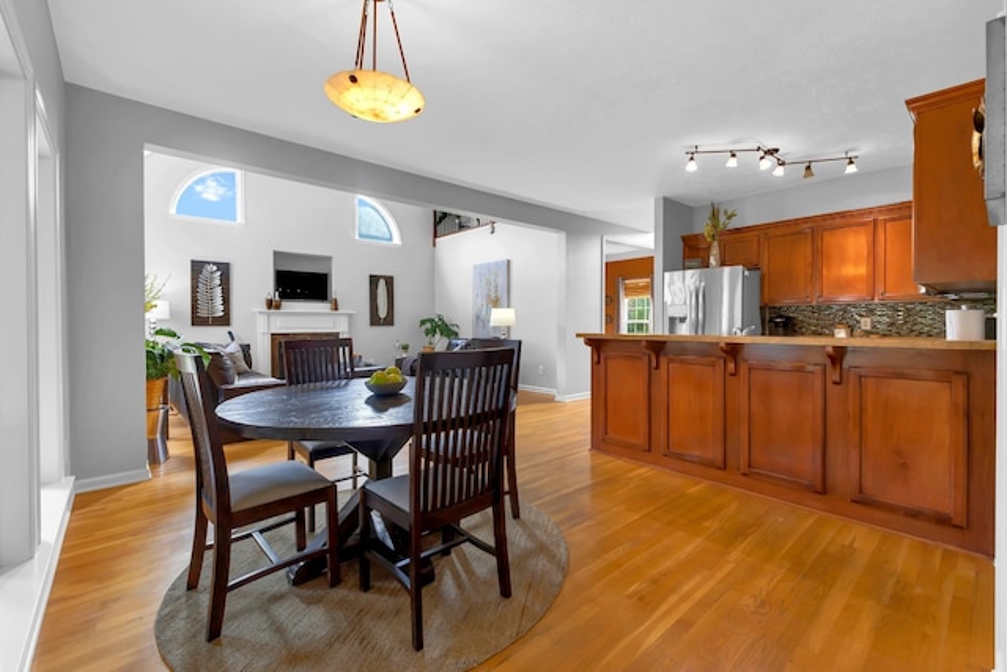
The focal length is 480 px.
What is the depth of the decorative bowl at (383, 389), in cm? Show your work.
Edge pixels: (365, 384), (406, 383)
Physical size: about 18.7 cm
Size in the image = sqrt((406 - 365)^2 + (384 - 383)^2) = 41 px
Distance = focal length * physical size / size in the image = 480 * 18.7 / 41 = 218.9 cm
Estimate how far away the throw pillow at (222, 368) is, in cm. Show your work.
Edge pixels: (211, 349), (226, 385)
Physical size: about 36.0 cm
Size in the image = sqrt((226 - 211)^2 + (385 - 349)^2) = 39 px
Distance = focal length * physical size / size in the image = 480 * 36.0 / 39 = 443.1 cm
